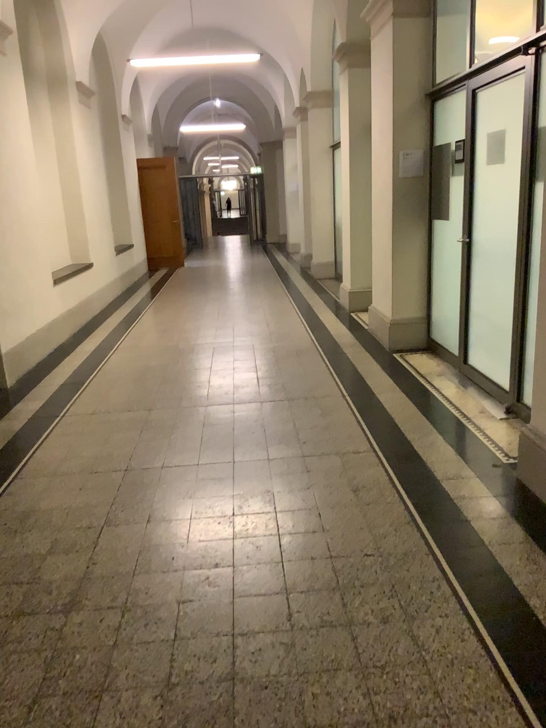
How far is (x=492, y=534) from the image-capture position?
2.59 m

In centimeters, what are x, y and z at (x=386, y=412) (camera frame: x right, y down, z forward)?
(76, 34, 409)

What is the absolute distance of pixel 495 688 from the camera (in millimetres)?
1790

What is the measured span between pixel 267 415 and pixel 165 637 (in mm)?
2158

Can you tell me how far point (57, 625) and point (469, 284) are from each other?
3.52 metres

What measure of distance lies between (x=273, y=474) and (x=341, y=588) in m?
1.03

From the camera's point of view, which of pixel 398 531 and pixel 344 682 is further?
pixel 398 531

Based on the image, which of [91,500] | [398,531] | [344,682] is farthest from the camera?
[91,500]

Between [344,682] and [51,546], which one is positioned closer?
[344,682]

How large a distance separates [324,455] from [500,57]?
264 cm

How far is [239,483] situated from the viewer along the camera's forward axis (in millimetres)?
3172

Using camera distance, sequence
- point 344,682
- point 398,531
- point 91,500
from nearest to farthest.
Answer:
point 344,682 < point 398,531 < point 91,500

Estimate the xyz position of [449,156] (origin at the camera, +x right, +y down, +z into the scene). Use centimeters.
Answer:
(134, -157, 465)

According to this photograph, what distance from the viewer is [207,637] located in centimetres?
207

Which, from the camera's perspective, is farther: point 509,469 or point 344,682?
point 509,469

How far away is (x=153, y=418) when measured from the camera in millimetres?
4184

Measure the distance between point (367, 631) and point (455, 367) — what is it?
3184mm

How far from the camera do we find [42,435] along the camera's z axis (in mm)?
3961

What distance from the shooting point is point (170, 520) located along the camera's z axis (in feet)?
9.29

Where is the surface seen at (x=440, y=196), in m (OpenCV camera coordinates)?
(1.36, -1.35, 4.96)

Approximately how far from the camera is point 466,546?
2510mm

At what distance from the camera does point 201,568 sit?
245cm

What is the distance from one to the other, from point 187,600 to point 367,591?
669 mm
